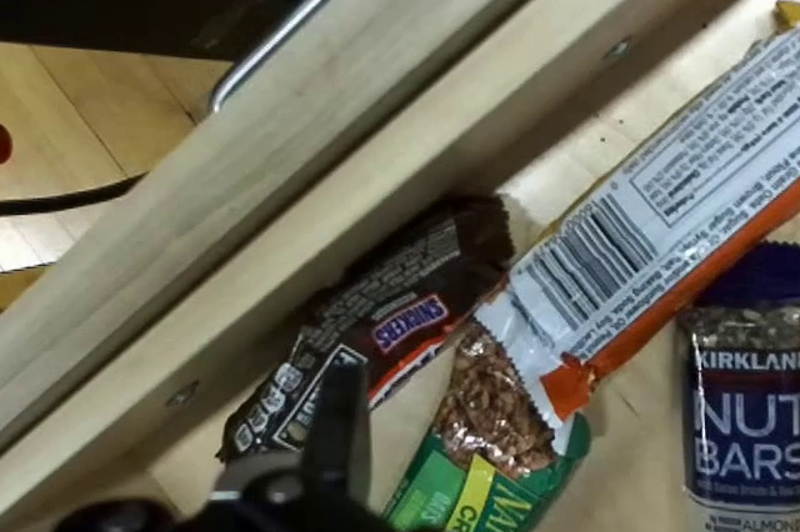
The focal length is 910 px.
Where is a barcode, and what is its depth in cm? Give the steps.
Pixel: (599, 252)
Opposite edges: (547, 296), (631, 222)
Size in the image = √((631 − 547)² + (296 − 222)²) = 112 px
Real size ≈ 3.1 cm
Depth = focal length × real size ÷ size in the image = 910 × 3.1 ÷ 112 = 25.2 cm
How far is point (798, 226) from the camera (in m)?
0.26
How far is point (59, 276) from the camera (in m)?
0.20
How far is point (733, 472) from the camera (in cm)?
25.6
